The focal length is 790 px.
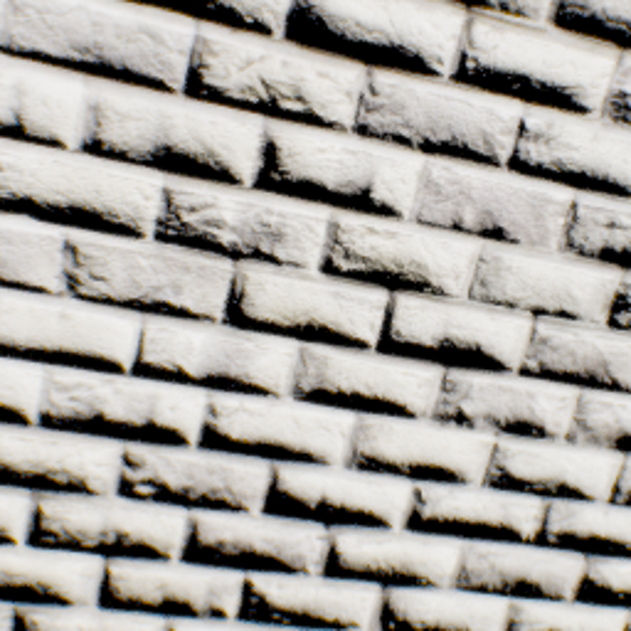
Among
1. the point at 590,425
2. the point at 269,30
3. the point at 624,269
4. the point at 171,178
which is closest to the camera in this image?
the point at 269,30

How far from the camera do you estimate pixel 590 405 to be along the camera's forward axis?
142 centimetres

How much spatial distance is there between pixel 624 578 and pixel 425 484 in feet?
1.58

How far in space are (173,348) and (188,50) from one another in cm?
48

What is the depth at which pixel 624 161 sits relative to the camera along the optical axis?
1.23 m

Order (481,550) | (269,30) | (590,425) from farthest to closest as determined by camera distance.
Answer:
(481,550) → (590,425) → (269,30)

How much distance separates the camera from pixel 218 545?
150 centimetres

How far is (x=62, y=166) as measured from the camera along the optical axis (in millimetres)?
1208

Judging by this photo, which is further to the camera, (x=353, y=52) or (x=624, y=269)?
(x=624, y=269)

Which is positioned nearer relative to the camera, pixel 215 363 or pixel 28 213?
pixel 28 213

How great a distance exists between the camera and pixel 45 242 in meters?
1.26

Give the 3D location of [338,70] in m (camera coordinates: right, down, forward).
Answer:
(0.04, -0.37, 1.16)

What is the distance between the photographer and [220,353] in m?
1.34

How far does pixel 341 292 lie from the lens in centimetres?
131

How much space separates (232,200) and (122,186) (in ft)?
0.54

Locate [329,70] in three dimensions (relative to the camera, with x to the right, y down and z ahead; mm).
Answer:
(23, -373, 1160)

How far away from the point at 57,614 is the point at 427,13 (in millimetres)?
1221

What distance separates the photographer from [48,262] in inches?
49.9

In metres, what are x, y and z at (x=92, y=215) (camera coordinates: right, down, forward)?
(-0.33, -0.16, 1.24)

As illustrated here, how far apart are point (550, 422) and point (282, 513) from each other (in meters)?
0.51

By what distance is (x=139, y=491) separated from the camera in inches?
56.8

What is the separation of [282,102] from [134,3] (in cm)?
25

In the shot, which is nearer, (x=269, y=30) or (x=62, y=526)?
(x=269, y=30)
